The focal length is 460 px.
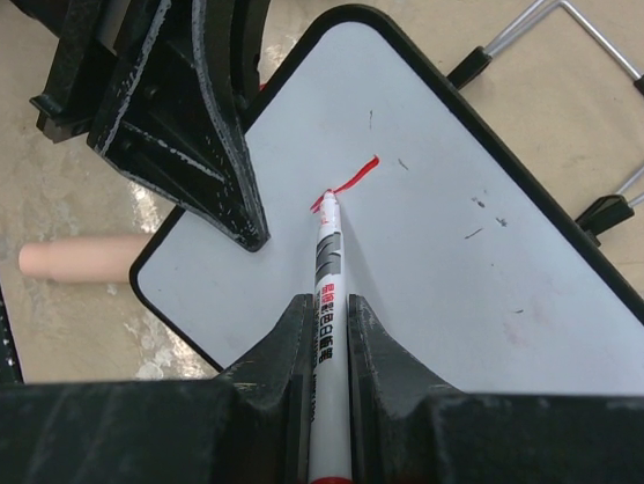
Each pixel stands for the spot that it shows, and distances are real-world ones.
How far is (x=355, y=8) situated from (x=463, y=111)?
5.1 cm

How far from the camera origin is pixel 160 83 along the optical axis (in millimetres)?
178

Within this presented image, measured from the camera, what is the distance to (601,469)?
0.030 meters

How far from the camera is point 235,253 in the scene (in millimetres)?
222

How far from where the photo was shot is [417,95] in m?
0.159

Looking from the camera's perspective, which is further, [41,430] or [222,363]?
[222,363]

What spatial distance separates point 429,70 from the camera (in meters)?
0.155

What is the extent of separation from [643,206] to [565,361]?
253 mm

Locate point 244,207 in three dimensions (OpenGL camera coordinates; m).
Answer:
(-0.034, 0.015, -0.202)

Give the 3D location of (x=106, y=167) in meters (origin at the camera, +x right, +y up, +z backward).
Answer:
(-0.156, 0.054, -0.335)

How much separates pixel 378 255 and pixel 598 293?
0.274 feet

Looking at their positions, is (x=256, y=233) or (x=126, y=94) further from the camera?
(x=256, y=233)

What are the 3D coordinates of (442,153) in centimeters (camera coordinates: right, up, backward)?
(4.3, 3.2, -16.3)

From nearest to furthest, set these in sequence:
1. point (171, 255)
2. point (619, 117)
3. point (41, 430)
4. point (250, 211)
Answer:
point (41, 430) < point (250, 211) < point (171, 255) < point (619, 117)

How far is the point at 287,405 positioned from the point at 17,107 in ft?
1.209

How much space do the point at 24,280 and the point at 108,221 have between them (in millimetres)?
69

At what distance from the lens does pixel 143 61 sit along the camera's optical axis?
0.168 metres

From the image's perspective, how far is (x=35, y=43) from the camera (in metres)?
0.347

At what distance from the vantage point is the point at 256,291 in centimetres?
22.7

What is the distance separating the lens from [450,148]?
0.531ft

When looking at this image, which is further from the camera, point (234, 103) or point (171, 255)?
point (171, 255)

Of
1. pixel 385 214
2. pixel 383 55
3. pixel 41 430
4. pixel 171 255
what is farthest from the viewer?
pixel 171 255

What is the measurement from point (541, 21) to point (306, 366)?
39.6cm
